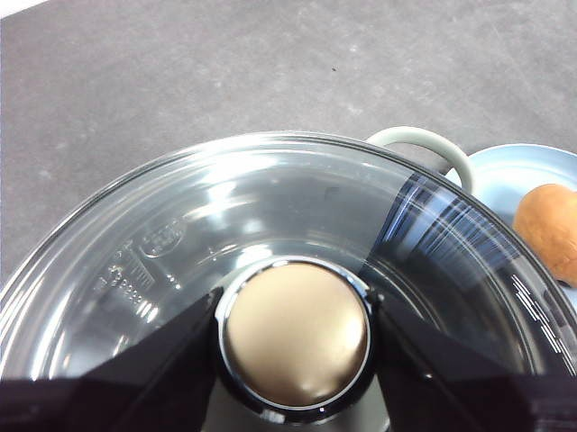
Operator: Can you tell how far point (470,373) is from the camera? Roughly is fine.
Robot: About 8 cm from the camera.
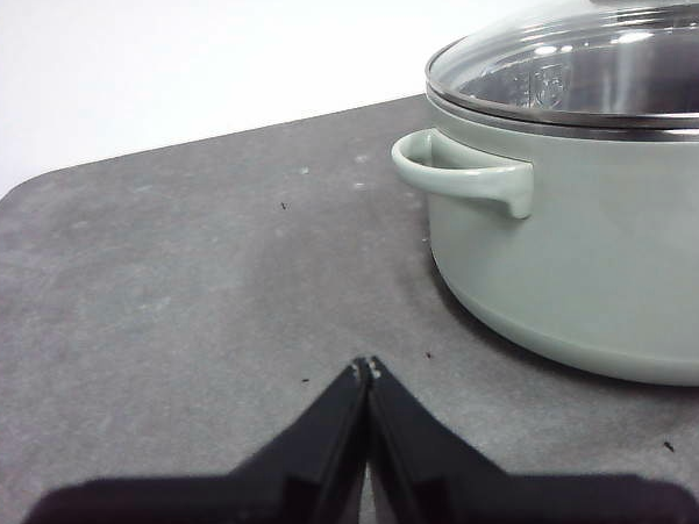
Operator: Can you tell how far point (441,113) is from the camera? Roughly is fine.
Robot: About 26 cm from the camera.
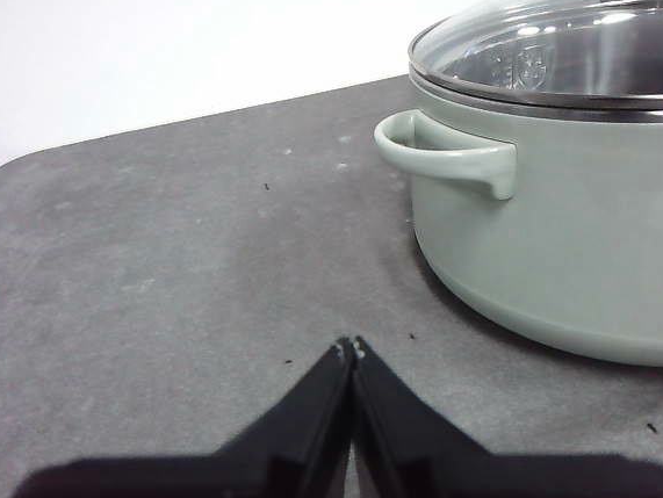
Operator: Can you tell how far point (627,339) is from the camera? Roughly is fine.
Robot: About 23 cm from the camera.
